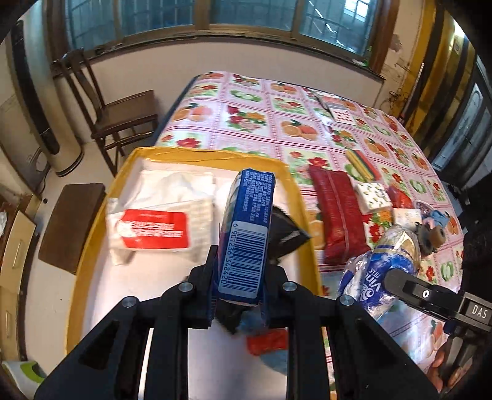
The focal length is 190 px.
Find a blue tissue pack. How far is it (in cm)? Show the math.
Pixel: (243, 241)
Opposite edges: (219, 233), (267, 239)
Size in pixels = √((267 - 219)² + (239 - 233)²) = 48 px
Physical size ≈ 2.6 cm
Depth = focal length × physical size / size in pixels = 190 × 2.6 / 48 = 10.3 cm
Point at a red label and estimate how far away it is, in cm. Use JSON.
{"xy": [140, 228], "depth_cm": 16.9}
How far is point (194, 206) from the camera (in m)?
0.203
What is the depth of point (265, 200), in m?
0.107
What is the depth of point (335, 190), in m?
0.268
